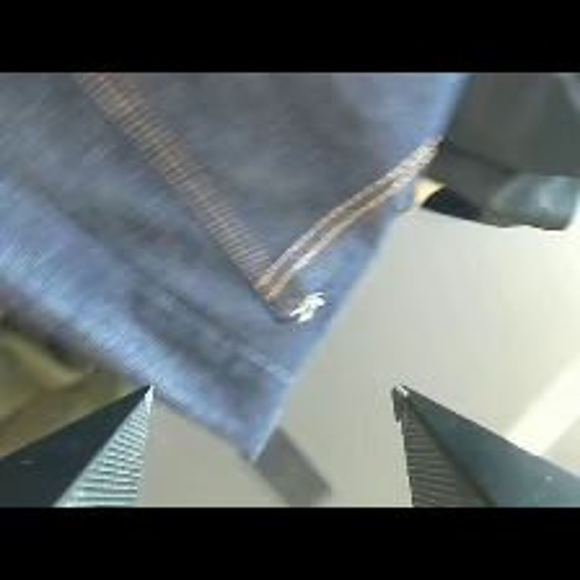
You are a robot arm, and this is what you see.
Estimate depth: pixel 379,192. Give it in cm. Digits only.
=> 25.6
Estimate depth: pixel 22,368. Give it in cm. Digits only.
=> 25.7
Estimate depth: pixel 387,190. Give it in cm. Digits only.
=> 25.7
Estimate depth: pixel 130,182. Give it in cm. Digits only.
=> 23.1
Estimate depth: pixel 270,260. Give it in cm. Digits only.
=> 25.1
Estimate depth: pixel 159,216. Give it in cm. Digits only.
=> 23.7
